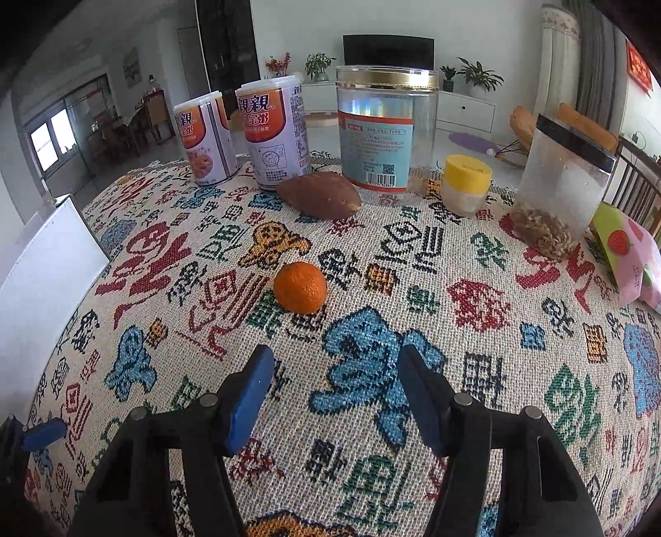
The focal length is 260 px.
**Question:** is the mandarin thinner than 16 millimeters across
Answer yes or no.
**Answer:** no

**Question:** Estimate, in the real 3D scene, the distance from the worktop near 474,330 to the sweet potato near 318,195. (Unit: mm)
**Answer:** 149 millimeters

**Question:** Identify whichever of the gold lid near 387,79 and the yellow lid near 467,190 lies farther from the camera.
**Answer:** the yellow lid

